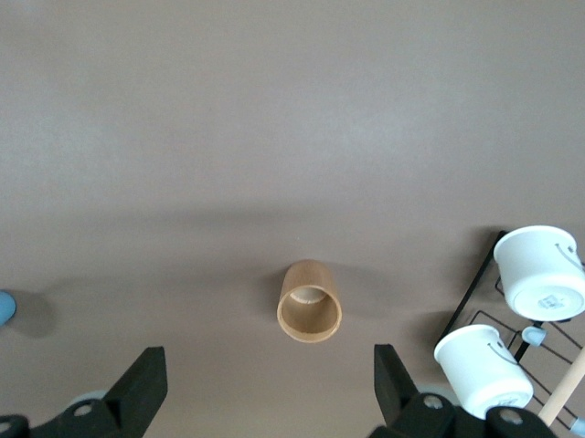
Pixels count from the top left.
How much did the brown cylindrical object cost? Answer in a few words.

Can't tell from the photo

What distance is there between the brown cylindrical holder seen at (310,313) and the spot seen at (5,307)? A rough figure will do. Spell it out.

five hundred three millimetres

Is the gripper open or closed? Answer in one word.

Open

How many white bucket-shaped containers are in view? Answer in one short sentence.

There are two white bucket-shaped containers.

